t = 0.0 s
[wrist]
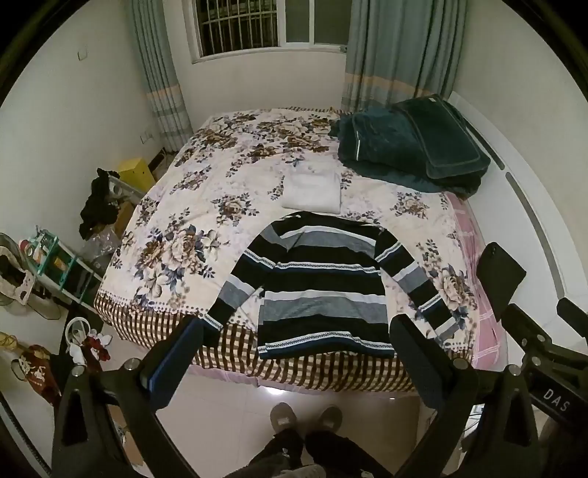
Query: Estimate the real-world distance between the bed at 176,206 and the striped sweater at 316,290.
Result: Around 0.834 meters
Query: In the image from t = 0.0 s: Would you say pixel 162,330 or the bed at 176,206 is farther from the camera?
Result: The bed at 176,206
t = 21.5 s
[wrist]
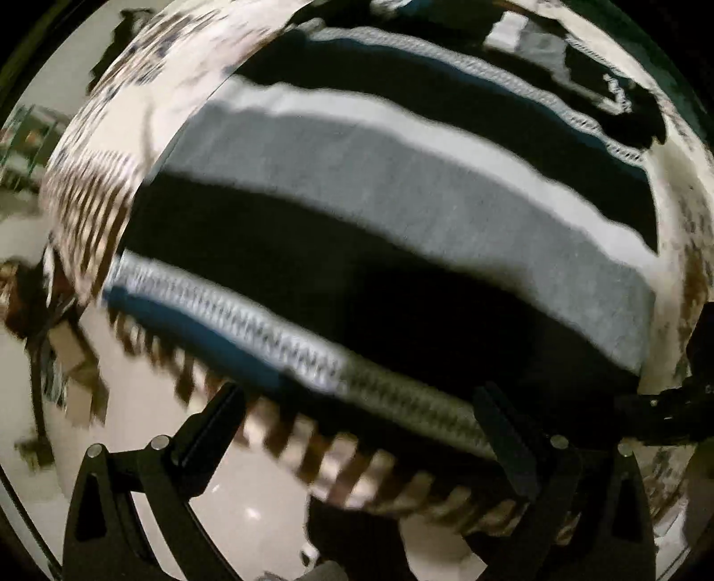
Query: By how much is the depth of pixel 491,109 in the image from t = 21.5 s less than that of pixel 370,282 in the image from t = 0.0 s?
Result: 0.614 meters
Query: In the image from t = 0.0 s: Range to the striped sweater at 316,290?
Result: Around 0.766 meters
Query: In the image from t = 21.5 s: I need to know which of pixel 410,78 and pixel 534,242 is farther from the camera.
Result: Pixel 410,78
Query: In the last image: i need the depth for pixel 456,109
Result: Around 0.164 meters
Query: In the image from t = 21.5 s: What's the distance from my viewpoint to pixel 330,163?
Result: Around 0.161 meters
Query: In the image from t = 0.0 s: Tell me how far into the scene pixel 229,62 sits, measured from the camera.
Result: Around 1.457 meters
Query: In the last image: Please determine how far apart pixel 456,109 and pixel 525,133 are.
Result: Around 0.061 meters
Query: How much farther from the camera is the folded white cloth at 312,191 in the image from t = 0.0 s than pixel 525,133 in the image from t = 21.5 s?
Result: 0.815 meters
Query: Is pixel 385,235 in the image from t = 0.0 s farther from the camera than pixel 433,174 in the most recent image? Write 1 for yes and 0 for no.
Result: 1
